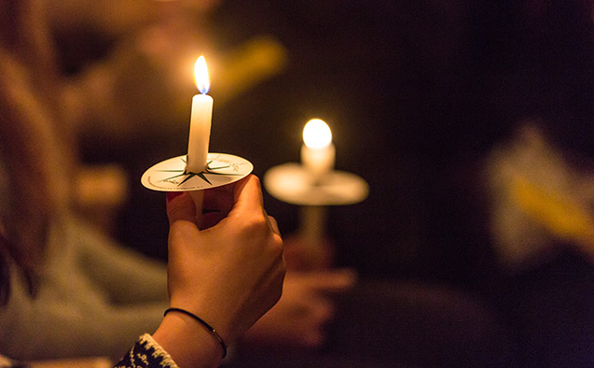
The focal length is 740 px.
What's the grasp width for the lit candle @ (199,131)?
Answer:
1.3 cm
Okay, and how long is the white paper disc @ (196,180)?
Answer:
7.6 cm
